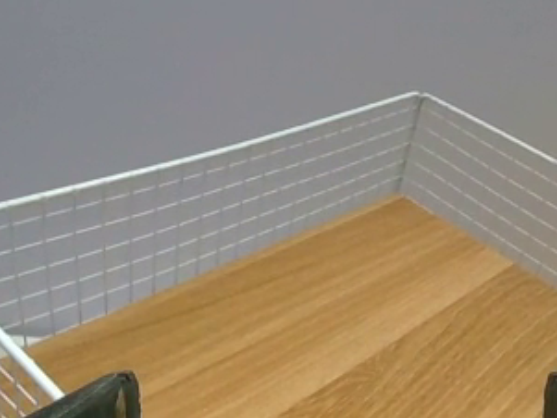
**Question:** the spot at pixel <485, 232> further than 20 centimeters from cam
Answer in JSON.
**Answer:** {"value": true}

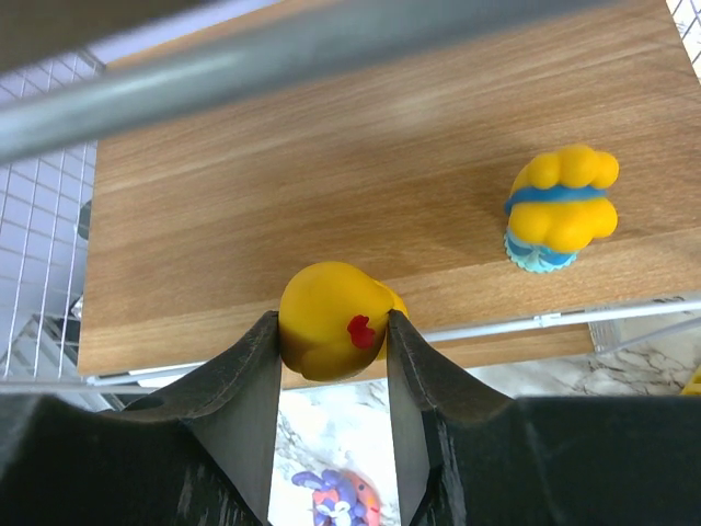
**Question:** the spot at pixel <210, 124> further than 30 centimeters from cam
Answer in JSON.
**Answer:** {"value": false}

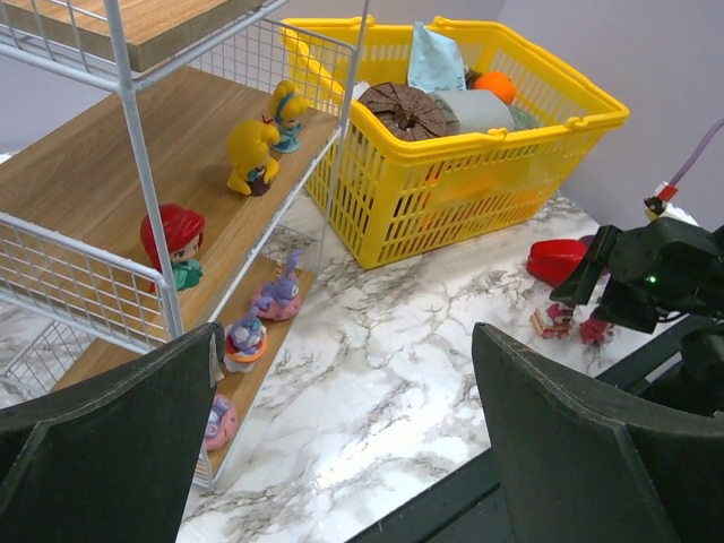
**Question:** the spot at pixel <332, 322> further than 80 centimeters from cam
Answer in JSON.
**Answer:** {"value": false}

